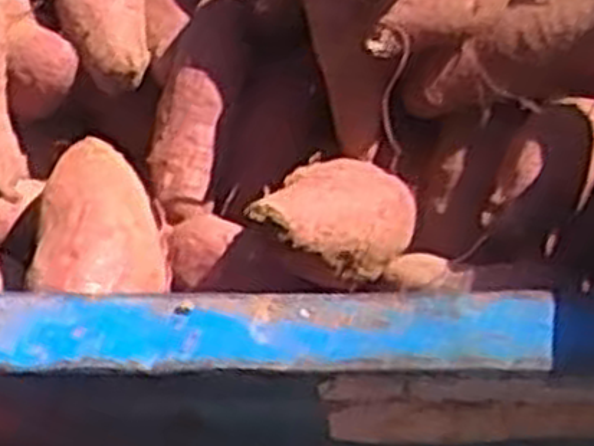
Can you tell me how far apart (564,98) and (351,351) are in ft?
0.735

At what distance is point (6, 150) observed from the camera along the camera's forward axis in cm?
59.7

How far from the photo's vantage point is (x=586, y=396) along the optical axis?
16.79 inches

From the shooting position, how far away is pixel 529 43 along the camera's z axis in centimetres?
58.1

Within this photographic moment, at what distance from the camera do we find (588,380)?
423mm

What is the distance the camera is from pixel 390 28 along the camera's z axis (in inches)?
21.54

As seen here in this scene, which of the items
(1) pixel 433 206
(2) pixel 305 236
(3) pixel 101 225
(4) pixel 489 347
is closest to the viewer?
(4) pixel 489 347

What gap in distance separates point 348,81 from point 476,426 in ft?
0.650

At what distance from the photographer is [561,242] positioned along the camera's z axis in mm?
579

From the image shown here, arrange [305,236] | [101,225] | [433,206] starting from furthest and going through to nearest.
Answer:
[433,206]
[101,225]
[305,236]

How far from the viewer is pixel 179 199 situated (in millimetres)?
602

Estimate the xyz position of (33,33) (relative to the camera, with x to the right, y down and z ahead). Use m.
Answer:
(-0.155, -0.112, 0.638)

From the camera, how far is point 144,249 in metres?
0.565

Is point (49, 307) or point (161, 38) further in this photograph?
point (161, 38)

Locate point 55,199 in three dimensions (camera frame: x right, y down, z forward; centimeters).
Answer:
(-12.6, -1.2, 56.8)

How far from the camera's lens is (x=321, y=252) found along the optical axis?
0.501 metres

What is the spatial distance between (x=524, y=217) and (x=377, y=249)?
80 millimetres

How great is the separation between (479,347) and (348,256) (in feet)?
0.355

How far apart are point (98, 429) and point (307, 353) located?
12.8cm

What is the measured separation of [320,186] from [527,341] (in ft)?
0.448

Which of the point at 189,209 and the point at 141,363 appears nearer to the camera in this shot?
the point at 141,363

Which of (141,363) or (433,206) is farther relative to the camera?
(433,206)

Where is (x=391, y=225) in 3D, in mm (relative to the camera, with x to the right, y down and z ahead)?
(46, 1, 536)
